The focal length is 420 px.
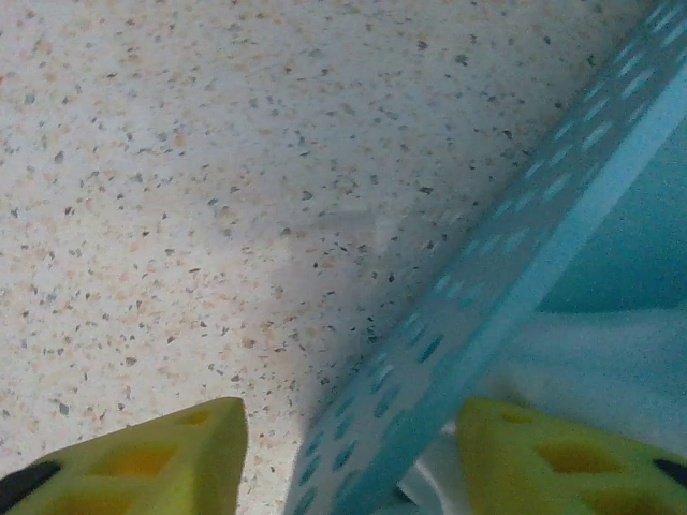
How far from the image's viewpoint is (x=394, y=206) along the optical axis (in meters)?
0.145

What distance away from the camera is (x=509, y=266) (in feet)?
0.260

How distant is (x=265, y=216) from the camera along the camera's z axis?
0.470ft

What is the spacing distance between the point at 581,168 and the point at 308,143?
88 mm

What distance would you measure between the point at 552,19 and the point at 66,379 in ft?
0.686

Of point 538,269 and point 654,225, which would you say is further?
point 654,225

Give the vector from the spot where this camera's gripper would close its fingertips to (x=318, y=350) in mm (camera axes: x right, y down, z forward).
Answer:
(-11, -4, 53)

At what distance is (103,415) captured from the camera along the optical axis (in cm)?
14.4

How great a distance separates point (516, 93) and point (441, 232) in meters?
0.055

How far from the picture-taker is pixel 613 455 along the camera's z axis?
2.53 inches

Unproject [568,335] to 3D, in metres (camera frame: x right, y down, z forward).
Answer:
(0.070, 0.023, 0.130)

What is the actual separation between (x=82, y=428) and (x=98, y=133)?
3.99 inches

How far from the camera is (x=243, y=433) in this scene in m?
0.092

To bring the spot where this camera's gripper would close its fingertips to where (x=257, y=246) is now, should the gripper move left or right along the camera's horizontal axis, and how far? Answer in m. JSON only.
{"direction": "left", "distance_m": 0.031}

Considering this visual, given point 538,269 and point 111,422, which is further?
point 111,422

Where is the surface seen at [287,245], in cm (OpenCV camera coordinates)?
(-2.0, -0.6, 14.4)

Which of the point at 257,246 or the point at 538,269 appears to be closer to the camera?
the point at 538,269

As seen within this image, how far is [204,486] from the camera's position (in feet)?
0.229

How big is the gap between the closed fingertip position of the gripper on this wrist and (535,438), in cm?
3.8

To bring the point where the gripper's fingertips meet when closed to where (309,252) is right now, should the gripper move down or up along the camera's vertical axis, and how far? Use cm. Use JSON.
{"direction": "up", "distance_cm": 3.8}

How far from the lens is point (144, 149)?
5.56 inches

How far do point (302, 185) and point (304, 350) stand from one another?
0.057 metres

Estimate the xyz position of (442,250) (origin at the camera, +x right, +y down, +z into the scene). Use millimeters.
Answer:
(34, -4, 146)

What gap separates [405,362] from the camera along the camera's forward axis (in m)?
0.098

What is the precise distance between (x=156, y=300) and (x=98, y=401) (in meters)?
0.040
